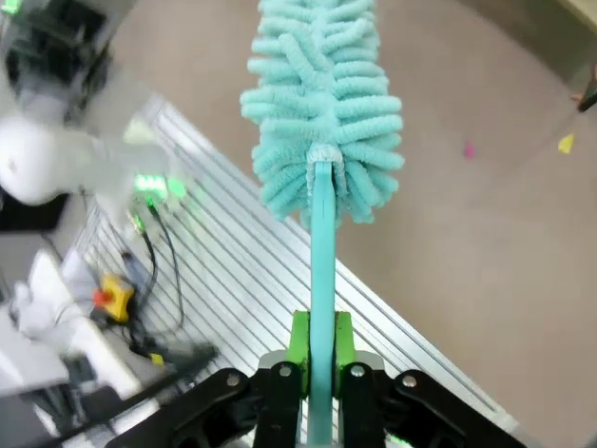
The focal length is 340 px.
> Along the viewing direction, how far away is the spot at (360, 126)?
Roughly 125mm from the viewpoint.
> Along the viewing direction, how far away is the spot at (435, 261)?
Roughly 416mm from the viewpoint.
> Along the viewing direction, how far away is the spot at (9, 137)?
Roughly 330mm from the viewpoint.
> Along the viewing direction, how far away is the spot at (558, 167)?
Roughly 361mm from the viewpoint.
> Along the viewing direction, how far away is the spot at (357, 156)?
Roughly 130mm from the viewpoint.
